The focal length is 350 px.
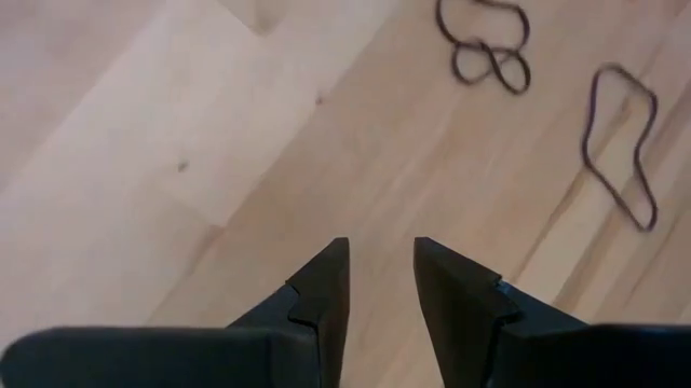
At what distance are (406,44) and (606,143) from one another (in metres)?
0.19

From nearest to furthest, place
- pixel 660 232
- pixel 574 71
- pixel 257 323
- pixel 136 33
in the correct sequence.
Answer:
pixel 257 323
pixel 136 33
pixel 574 71
pixel 660 232

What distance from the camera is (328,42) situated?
0.672 ft

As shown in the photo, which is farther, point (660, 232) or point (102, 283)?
point (660, 232)

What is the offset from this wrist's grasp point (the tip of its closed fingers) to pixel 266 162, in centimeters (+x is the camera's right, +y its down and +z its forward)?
(-5.7, -3.9, 9.0)

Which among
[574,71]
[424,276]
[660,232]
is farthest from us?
[660,232]

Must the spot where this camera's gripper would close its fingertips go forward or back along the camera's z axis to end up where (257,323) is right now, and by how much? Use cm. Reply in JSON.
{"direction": "back", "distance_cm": 5.1}

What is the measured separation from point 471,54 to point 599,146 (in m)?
0.14

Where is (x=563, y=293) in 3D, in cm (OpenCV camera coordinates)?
(17.1, 7.7, 27.6)

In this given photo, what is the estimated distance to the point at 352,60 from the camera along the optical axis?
0.21m

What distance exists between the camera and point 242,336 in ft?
0.11

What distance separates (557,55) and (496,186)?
0.11 metres

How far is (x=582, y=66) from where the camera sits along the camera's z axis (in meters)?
0.26

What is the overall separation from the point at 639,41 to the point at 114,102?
375 mm

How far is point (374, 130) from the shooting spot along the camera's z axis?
0.714 ft

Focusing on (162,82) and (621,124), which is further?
(621,124)

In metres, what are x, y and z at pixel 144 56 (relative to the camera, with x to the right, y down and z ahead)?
(-0.105, -0.072, 0.177)

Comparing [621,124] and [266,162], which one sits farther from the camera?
[621,124]

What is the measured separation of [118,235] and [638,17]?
0.40m

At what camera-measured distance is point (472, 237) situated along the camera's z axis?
0.805 ft

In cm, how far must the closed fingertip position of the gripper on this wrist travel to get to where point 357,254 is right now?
11.3

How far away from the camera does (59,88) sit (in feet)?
0.55

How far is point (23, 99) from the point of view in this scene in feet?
0.54

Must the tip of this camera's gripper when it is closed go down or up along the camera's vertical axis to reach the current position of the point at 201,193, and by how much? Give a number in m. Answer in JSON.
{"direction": "up", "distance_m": 0.021}

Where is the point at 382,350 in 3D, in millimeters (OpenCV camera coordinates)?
(23, 102, 232)

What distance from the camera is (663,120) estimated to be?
29.4cm
